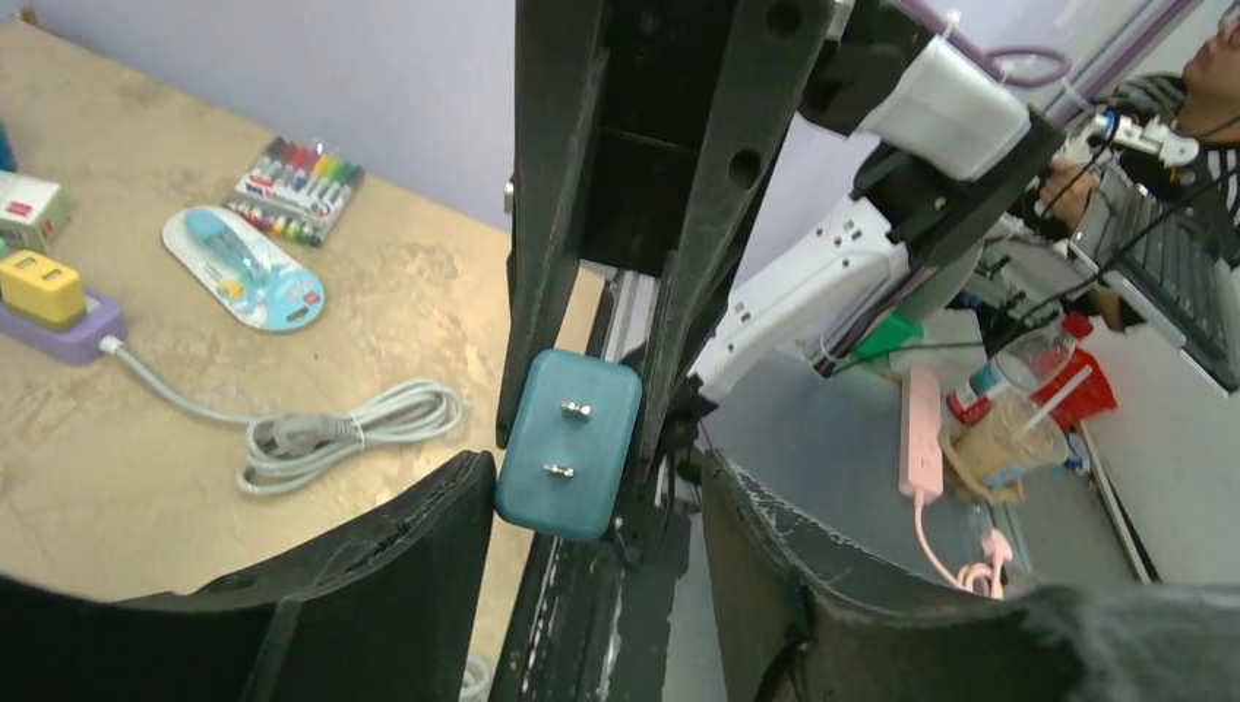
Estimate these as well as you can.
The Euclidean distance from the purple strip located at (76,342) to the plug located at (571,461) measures 20 inches.
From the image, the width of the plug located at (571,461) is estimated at 1 inch.
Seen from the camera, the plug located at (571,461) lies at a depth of 5 inches.
